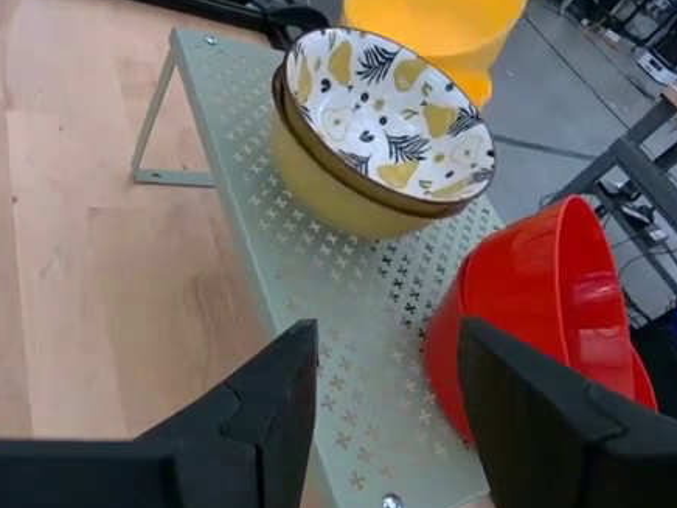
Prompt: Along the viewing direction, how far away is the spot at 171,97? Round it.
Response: about 0.5 meters

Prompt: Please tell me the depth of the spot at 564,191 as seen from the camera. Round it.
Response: about 2.7 meters

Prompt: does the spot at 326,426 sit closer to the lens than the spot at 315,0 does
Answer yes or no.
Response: yes

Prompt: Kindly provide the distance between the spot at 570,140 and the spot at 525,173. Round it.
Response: about 1.0 meters

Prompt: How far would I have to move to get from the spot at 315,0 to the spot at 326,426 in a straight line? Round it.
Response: about 3.1 meters

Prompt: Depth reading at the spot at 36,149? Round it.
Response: about 0.4 meters

